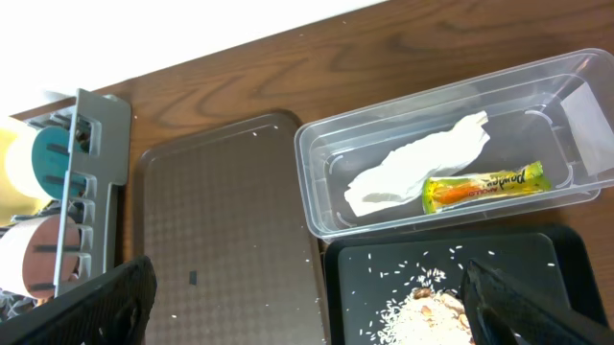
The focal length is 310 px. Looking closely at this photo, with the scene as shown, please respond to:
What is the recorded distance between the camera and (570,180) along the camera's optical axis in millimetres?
354

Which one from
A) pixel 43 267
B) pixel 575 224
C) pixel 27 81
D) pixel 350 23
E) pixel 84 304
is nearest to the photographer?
pixel 84 304

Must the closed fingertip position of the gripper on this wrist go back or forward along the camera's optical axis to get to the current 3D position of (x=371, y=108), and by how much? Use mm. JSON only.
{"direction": "forward", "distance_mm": 278}

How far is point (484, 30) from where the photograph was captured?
0.433 m

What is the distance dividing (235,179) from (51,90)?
0.449 meters

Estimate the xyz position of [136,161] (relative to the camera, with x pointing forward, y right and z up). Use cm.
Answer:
(54.0, -29.2, 1.7)

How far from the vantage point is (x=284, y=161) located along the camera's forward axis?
465 millimetres

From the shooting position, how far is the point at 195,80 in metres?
0.554

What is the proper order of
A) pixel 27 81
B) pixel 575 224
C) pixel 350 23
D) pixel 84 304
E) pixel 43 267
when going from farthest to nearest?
1. pixel 27 81
2. pixel 350 23
3. pixel 43 267
4. pixel 575 224
5. pixel 84 304

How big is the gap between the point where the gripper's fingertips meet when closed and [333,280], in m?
0.326

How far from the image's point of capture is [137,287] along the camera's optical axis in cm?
8.6

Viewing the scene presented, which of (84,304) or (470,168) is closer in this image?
(84,304)

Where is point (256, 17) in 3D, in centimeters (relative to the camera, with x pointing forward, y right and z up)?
(49.5, -7.6, 24.5)

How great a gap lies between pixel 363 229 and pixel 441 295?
0.123 metres

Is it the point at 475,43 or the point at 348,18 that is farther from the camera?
the point at 348,18

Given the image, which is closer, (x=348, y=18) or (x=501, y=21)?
(x=501, y=21)

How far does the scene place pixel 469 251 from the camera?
36.8cm

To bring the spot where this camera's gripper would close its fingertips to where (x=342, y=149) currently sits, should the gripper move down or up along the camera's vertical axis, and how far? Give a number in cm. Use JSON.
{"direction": "up", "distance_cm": 6.5}

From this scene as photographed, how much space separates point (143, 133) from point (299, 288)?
38.8 centimetres

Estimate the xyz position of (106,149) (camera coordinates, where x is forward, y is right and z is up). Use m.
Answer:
(0.510, -0.327, 0.035)

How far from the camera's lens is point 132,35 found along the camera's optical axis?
1.646 ft

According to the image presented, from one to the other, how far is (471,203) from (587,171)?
0.408 ft

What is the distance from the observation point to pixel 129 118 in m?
0.569

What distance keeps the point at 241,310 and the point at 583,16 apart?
597 mm

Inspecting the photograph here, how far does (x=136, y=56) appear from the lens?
1.792 feet

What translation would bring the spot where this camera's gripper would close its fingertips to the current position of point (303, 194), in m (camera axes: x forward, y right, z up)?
(0.283, 0.000, 0.007)

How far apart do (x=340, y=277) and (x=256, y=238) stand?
5.11 inches
